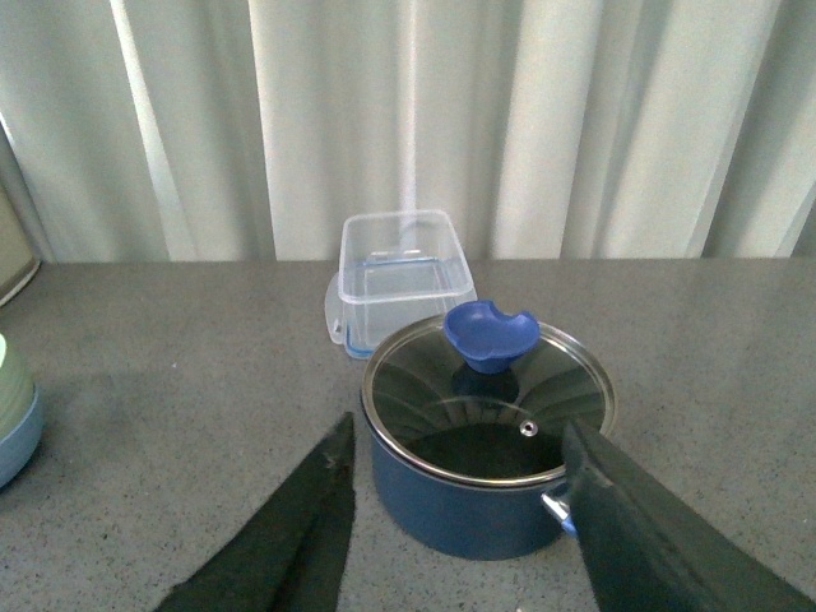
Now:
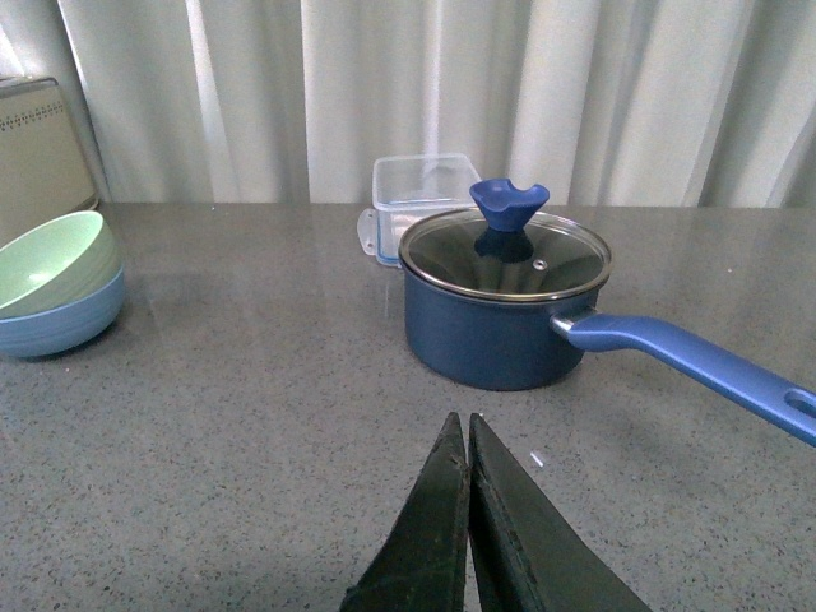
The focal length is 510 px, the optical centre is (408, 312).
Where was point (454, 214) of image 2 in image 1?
[428, 324]
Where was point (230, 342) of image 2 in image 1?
[168, 484]
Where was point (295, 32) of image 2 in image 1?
[250, 78]
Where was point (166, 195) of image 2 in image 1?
[116, 253]
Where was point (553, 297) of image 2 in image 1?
[545, 479]
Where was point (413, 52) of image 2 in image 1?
[385, 99]
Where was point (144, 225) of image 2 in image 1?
[88, 296]
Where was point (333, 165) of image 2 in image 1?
[300, 221]
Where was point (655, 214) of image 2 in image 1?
[656, 271]
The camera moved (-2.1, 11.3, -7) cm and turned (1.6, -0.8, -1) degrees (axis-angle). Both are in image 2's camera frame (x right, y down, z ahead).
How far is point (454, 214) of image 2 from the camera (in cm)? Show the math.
Match in image 1: (428, 324)
Lens distortion: small
Without the rotation = (428, 324) rotated by (-1.6, 0.8, 1) degrees = (435, 339)
Shift in y = 339 - 214 = 125 px
Pixels from centre = 339 - 312 = 27 px
Depth = (focal length * move down - pixels from centre * move ahead) / shift = (510 * 11.3 - 27 * (-7)) / 125 = (5763 - (-189)) / 125 = 5952 / 125 = 47.6 cm
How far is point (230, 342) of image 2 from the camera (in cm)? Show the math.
Match in image 1: (168, 484)
Lens distortion: small
Without the rotation = (168, 484) rotated by (-1.6, 0.8, 1) degrees = (171, 495)
Shift in y = 495 - 342 = 153 px
Pixels from centre = 495 - 312 = 183 px
Depth = (focal length * move down - pixels from centre * move ahead) / shift = (510 * 11.3 - 183 * (-7)) / 153 = (5763 - (-1281)) / 153 = 7044 / 153 = 46.0 cm
